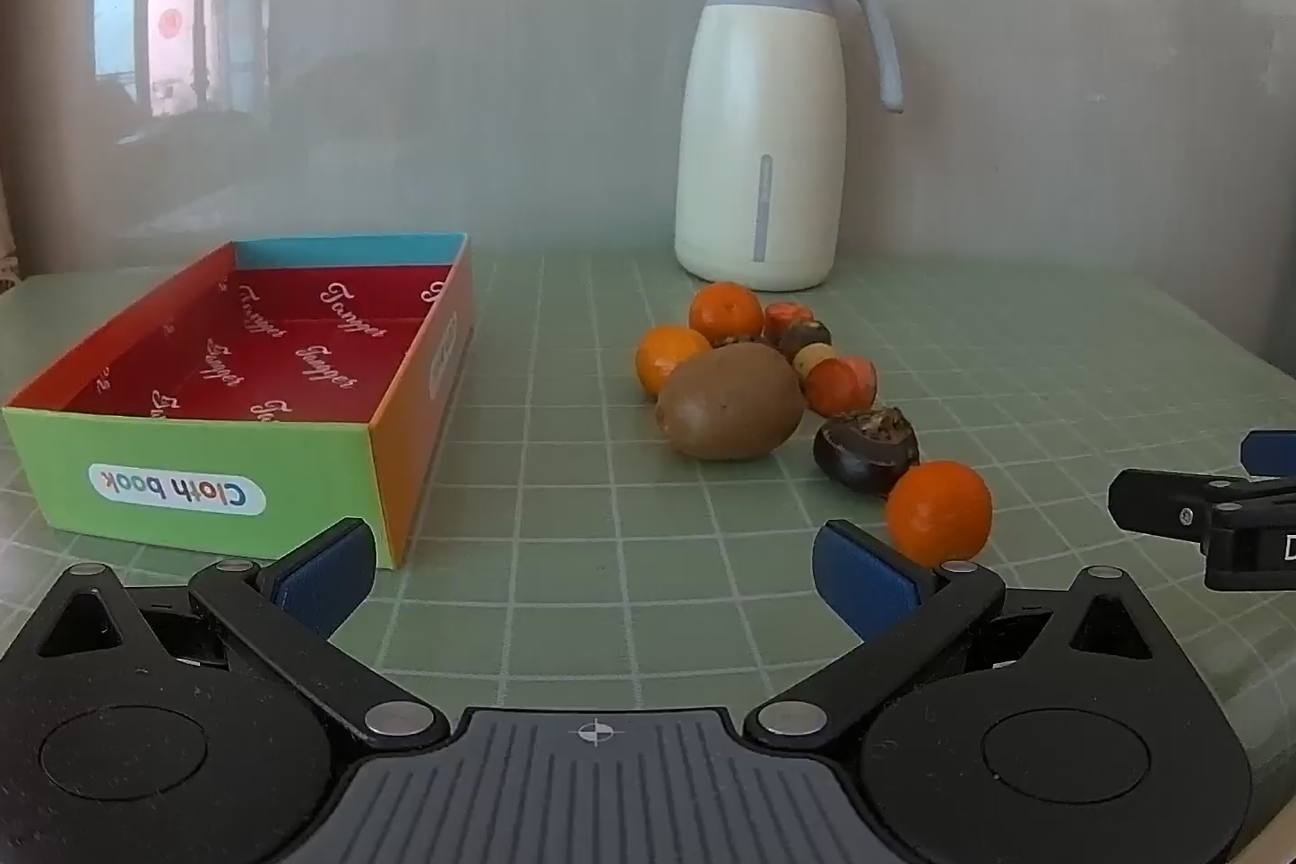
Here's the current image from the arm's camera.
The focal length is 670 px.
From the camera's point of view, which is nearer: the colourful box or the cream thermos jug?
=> colourful box
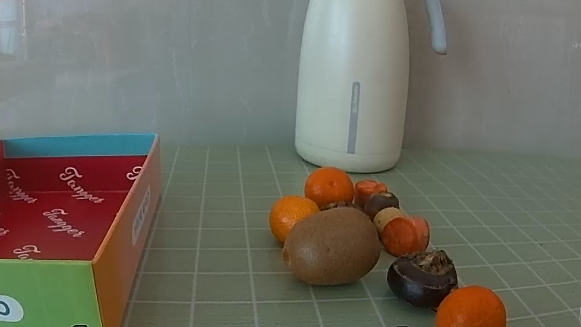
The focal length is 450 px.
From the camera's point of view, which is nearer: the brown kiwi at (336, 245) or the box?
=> brown kiwi
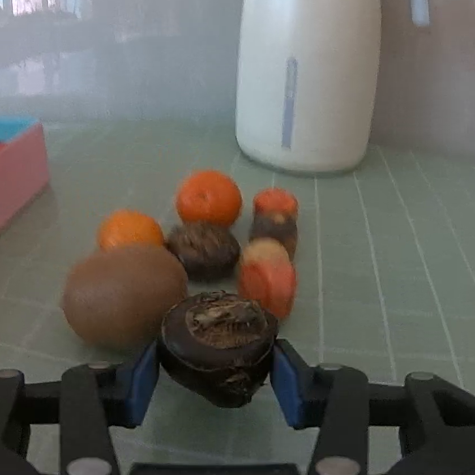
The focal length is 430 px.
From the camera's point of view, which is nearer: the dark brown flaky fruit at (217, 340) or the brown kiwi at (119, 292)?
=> dark brown flaky fruit
